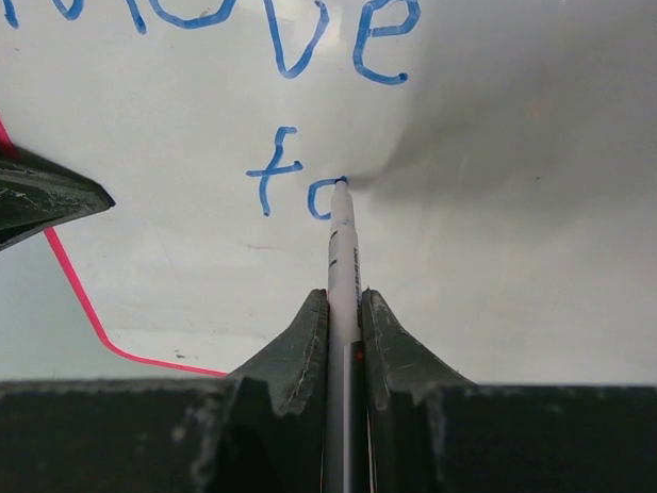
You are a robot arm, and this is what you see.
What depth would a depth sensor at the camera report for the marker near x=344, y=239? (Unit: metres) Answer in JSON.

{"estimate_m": 0.154}

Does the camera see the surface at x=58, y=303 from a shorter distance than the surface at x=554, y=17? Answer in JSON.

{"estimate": false}

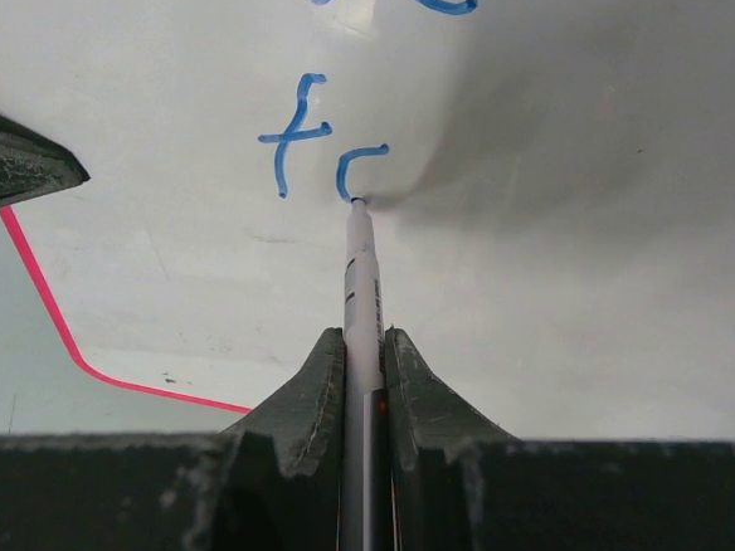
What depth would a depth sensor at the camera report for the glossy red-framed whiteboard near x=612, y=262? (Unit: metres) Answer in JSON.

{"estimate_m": 0.186}

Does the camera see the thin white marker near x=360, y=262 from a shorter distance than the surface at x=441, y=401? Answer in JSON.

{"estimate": false}

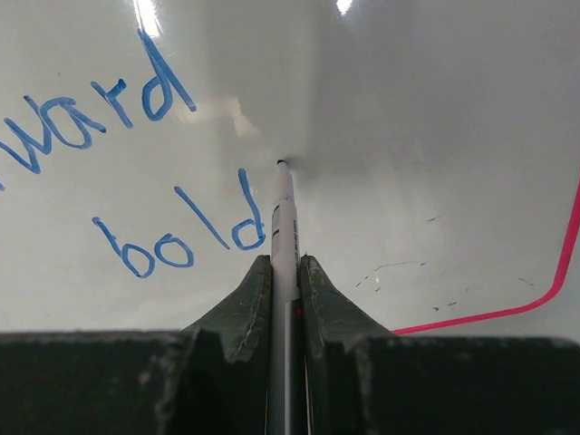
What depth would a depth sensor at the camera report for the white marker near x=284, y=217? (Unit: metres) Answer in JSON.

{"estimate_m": 0.148}

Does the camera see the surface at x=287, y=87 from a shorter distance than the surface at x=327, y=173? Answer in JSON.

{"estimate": true}

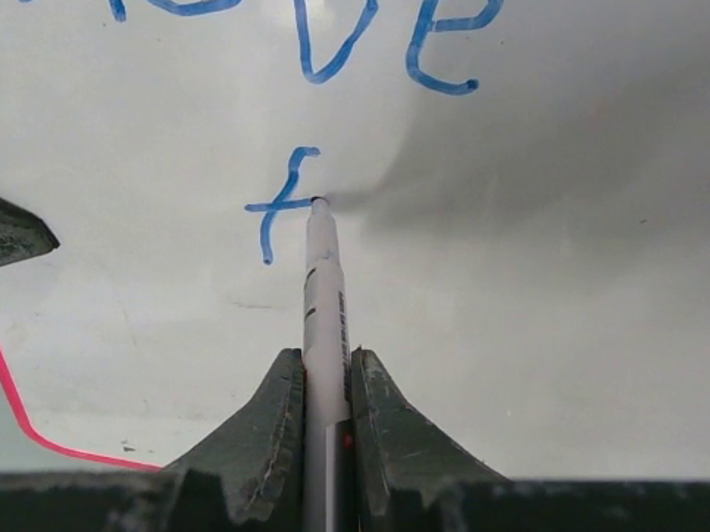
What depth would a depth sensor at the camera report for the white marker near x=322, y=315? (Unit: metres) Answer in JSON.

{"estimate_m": 0.145}

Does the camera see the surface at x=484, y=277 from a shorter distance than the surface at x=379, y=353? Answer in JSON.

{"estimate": true}

